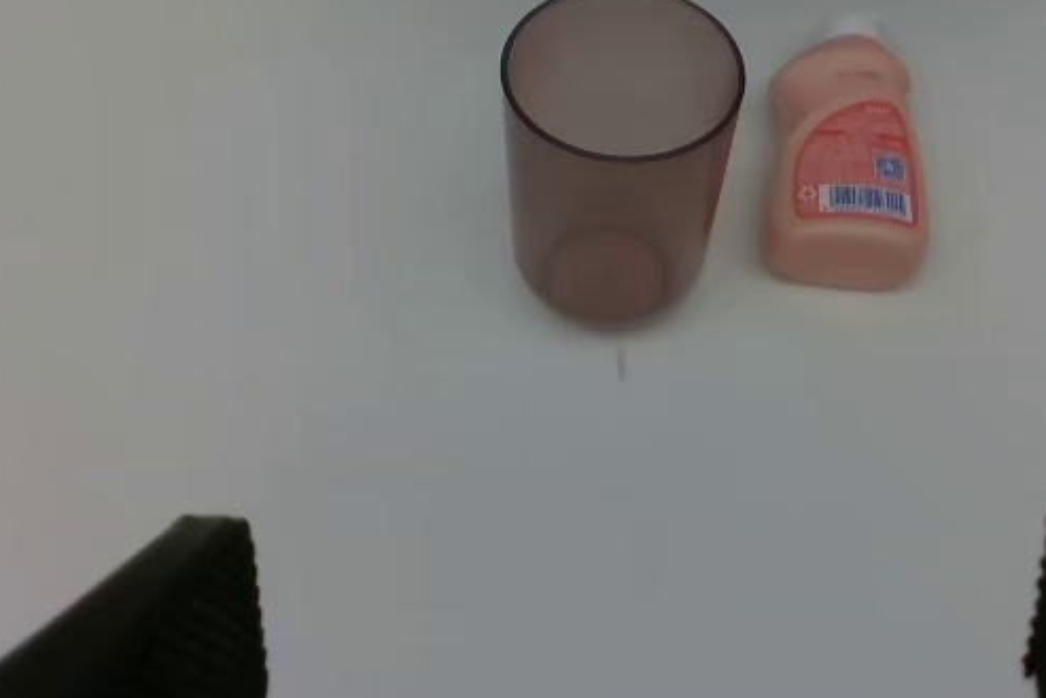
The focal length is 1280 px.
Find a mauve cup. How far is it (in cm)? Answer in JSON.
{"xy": [622, 79], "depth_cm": 37.6}
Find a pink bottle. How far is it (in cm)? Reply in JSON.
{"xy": [847, 219], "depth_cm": 41.6}
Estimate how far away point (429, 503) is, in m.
0.382
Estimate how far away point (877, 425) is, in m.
0.406
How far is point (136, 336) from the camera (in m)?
0.412
